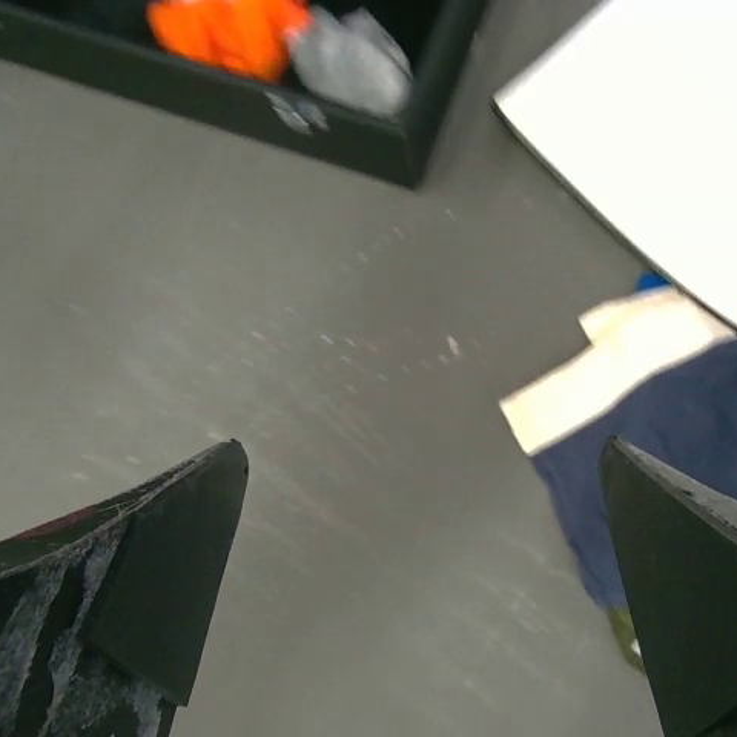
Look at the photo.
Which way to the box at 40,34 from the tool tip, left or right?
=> left
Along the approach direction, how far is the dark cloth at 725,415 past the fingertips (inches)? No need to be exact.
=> 4
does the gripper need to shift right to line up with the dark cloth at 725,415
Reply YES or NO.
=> YES
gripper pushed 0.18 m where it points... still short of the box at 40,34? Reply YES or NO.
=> YES
